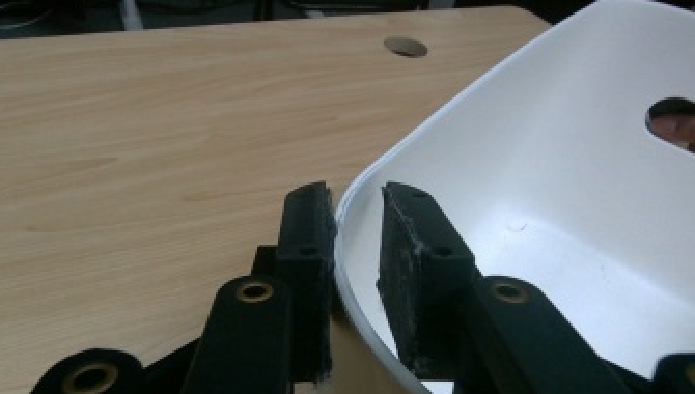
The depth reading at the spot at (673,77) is 244 mm.
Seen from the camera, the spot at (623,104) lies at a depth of 257 mm.
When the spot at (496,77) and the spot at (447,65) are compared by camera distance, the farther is the spot at (447,65).
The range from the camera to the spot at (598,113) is 264 mm.
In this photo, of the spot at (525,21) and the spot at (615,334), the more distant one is the spot at (525,21).
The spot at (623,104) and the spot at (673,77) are 24 mm apart.
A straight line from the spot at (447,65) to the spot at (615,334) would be 324 mm long.
